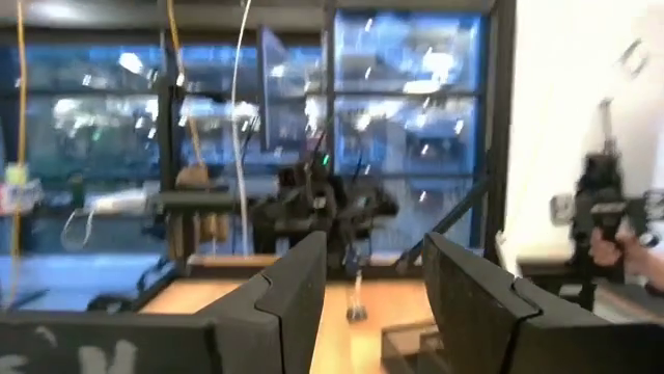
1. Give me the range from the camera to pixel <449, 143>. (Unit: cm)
281.3 centimeters
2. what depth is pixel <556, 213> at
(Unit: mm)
761 millimeters
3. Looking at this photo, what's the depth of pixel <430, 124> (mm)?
2805 millimeters
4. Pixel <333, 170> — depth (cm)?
70.6 centimeters
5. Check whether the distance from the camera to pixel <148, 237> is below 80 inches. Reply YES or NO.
NO
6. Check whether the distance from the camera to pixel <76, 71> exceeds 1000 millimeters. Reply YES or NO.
YES
